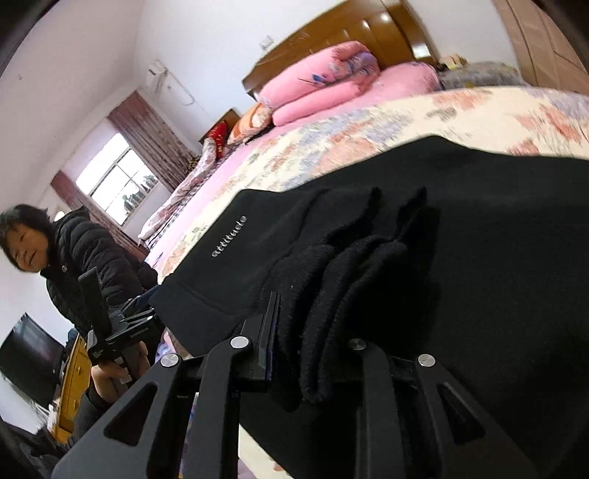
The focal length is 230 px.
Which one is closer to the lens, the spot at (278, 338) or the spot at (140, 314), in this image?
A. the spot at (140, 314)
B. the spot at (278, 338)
B.
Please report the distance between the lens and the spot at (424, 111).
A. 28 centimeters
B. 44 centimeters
A.
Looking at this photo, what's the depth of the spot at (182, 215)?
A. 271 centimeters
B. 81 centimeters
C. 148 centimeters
C.
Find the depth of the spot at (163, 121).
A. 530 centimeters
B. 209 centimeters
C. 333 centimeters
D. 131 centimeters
C.
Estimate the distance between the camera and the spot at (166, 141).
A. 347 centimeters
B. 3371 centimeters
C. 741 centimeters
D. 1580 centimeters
A.
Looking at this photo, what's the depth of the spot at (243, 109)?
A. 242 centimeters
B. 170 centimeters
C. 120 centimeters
A.
